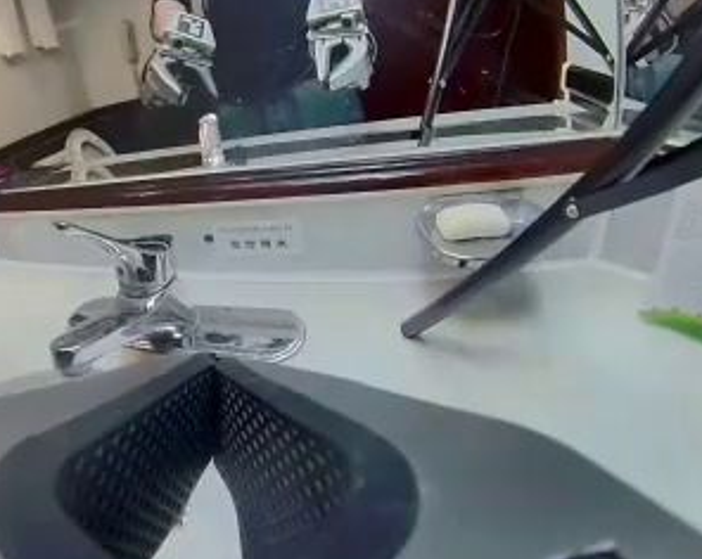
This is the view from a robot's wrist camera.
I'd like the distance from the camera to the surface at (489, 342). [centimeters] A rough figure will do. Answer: ~32 centimeters
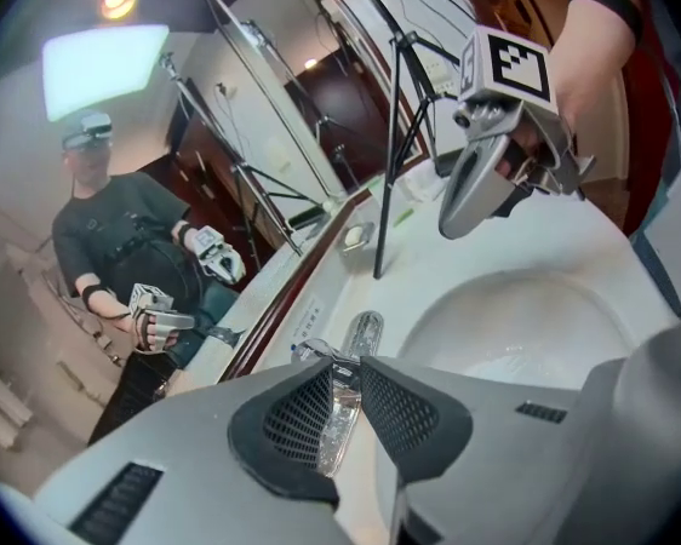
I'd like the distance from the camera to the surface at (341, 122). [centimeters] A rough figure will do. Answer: ~63 centimeters
